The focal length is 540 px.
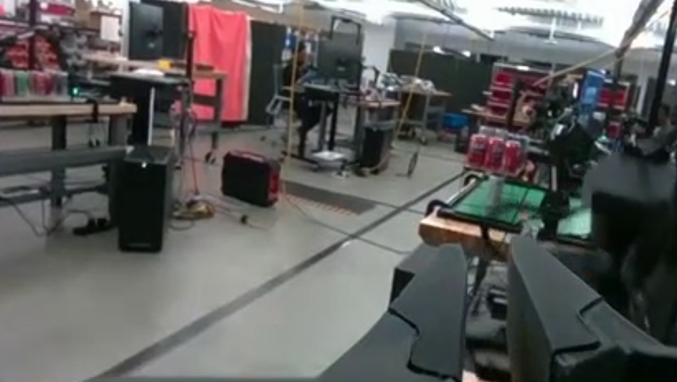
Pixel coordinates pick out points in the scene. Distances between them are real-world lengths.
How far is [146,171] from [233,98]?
270.5 centimetres

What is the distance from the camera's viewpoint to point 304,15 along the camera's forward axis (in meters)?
5.632

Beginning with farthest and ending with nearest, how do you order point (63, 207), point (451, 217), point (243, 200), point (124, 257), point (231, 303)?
point (243, 200)
point (63, 207)
point (124, 257)
point (231, 303)
point (451, 217)

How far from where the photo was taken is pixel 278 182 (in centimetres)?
463.2

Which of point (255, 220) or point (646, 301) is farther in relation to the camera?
point (255, 220)

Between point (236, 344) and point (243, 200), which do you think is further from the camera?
point (243, 200)

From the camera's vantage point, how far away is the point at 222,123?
5895 millimetres

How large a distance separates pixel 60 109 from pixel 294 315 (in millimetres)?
1748

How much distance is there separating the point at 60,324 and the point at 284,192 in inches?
99.05

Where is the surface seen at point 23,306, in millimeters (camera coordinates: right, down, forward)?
(-1417, 525, 2672)

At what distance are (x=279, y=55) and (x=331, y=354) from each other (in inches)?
162.42

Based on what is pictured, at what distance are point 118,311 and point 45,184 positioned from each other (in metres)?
1.416

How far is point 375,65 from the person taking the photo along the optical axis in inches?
230.98

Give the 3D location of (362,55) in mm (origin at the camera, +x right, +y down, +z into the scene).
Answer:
(276, -1481, 5830)

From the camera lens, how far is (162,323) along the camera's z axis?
8.719 feet

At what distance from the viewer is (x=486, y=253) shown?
5.418 ft

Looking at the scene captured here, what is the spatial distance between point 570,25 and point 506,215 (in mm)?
3957

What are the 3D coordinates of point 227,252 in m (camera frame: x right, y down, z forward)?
(-0.686, 0.383, 3.532)

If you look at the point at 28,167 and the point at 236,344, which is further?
the point at 28,167

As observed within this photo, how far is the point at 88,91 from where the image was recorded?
12.024 ft

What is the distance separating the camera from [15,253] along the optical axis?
10.499 ft

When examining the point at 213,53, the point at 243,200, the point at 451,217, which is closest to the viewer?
the point at 451,217

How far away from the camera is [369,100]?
5.787m
